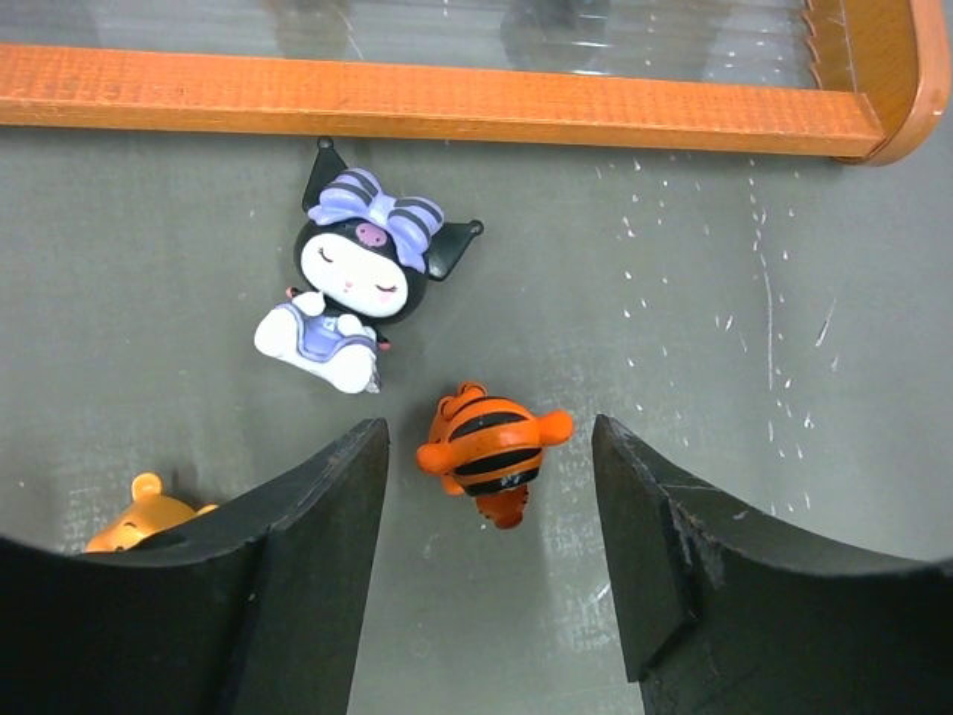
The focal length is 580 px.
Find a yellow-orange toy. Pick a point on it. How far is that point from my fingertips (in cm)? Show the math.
Where the fingertips would meet: at (487, 433), depth ≈ 14.9 cm
Yellow-orange toy: at (484, 446), depth ≈ 12.6 cm
Forward = object depth - fingertip depth = 12.6 - 14.9 = -2.3 cm
Right of the fingertips ≈ -0.1 cm
Down from the fingertips ≈ 0.0 cm
Distance = sqrt(forward^2 + right^2 + down^2) = sqrt((-2.3)^2 + (-0.1)^2 + 0.0^2) = 2.3 cm
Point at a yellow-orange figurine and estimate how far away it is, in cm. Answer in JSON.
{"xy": [154, 513], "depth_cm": 14.1}
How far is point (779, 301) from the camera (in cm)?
19.5
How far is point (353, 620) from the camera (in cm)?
11.6
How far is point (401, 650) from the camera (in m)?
0.162
